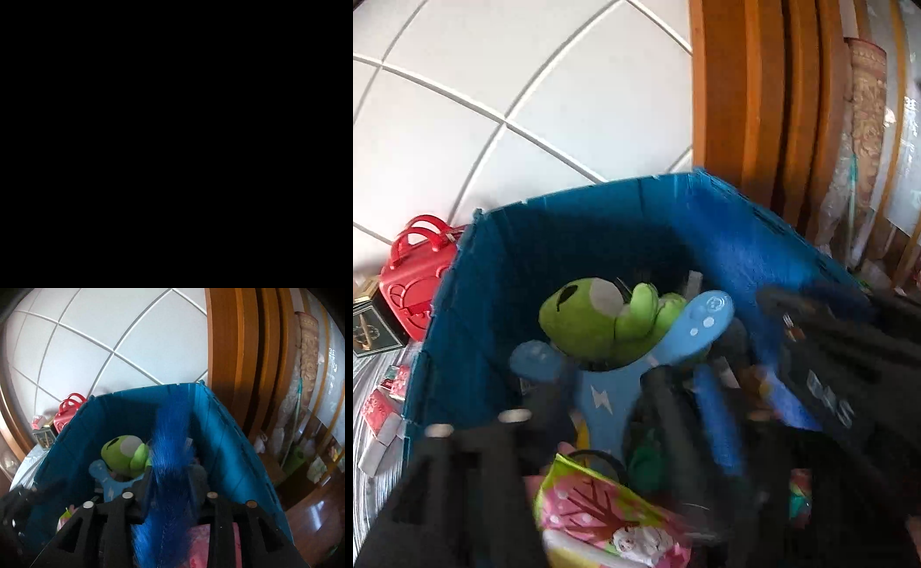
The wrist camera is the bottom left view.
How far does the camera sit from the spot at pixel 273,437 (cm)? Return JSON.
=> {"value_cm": 71.7}
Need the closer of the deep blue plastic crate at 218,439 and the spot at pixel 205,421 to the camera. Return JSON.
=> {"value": "deep blue plastic crate at 218,439"}
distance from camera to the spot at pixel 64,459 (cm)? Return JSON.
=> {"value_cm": 23.5}
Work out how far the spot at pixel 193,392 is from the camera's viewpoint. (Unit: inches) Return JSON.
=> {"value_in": 17.0}
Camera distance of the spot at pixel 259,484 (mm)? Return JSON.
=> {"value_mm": 133}
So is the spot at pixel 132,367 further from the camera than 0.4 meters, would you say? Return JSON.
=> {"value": true}
